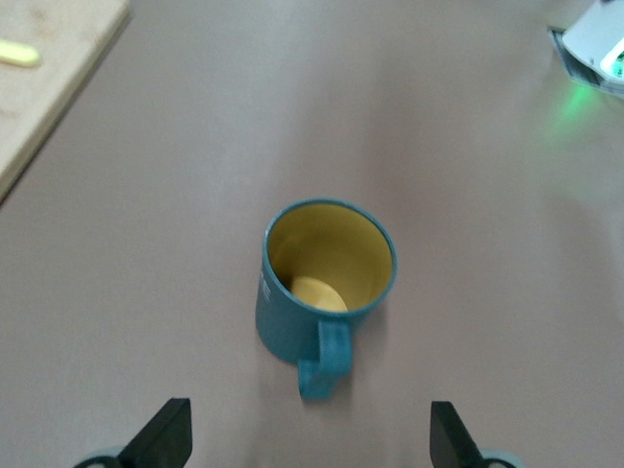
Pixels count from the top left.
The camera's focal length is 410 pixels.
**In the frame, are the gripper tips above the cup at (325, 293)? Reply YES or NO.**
NO

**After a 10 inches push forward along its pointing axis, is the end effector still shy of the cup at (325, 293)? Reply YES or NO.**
NO

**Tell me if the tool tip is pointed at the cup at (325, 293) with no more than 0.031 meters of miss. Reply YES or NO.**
YES

